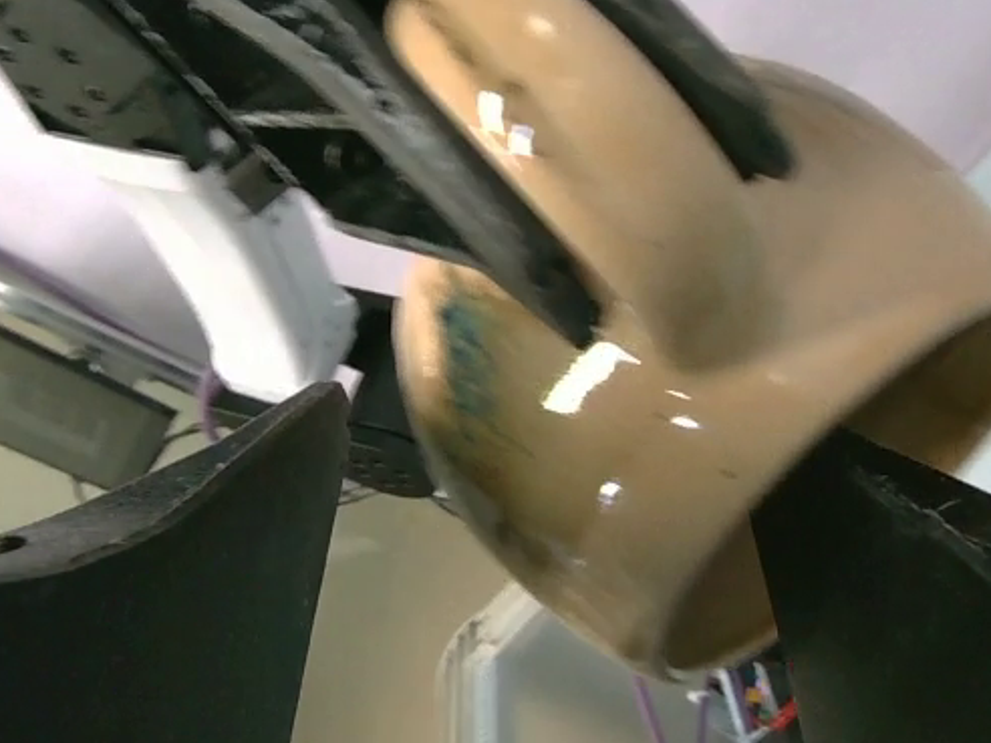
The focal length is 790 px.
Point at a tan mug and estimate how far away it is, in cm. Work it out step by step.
Position in the image: (851, 290)
Opposite edges: (395, 1), (804, 451)
Size in pixels = √((804 - 395)² + (451 - 1)²) = 608 px
Physical size ≈ 6.8 cm
Depth = focal length × physical size / size in pixels = 790 × 6.8 / 608 = 8.8 cm
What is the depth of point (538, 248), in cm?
8.2
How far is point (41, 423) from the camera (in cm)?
68.5
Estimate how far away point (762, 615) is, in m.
0.139
